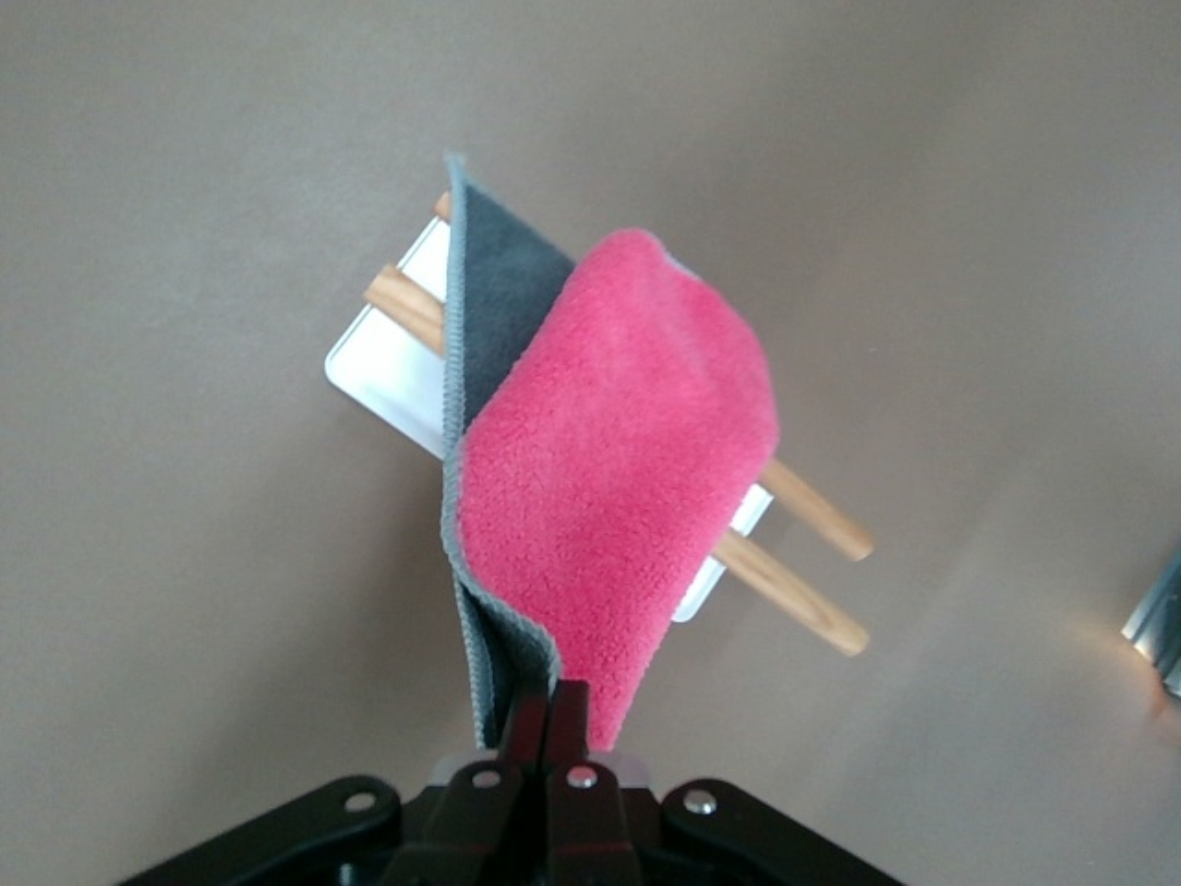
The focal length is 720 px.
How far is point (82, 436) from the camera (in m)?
0.308
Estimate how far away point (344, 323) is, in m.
0.339
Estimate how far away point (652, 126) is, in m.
0.378
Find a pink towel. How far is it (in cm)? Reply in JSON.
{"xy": [617, 451], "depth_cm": 22.1}
